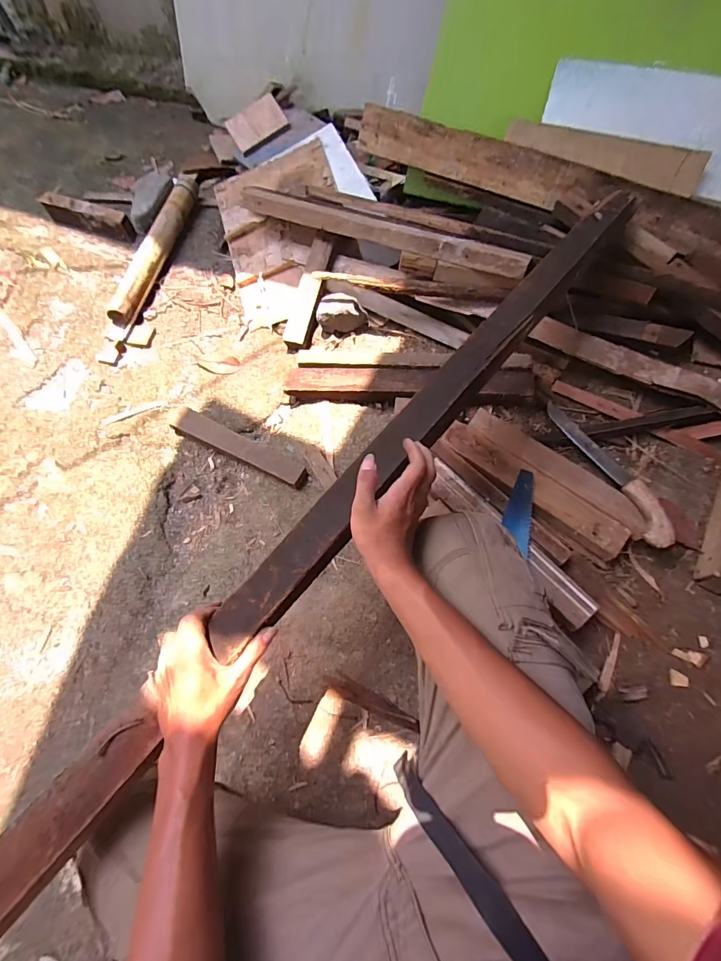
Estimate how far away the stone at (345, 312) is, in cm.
103.8
